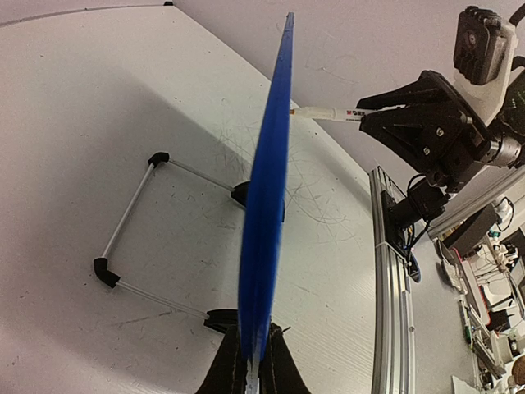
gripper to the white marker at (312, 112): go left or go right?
right
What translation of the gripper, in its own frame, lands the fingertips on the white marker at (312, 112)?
right: 1.6 in, up: 2.2 in, forward: 5.2 in
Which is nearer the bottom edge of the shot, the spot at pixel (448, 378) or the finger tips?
the spot at pixel (448, 378)
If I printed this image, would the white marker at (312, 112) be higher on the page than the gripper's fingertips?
yes
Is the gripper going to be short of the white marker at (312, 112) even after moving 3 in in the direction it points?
yes
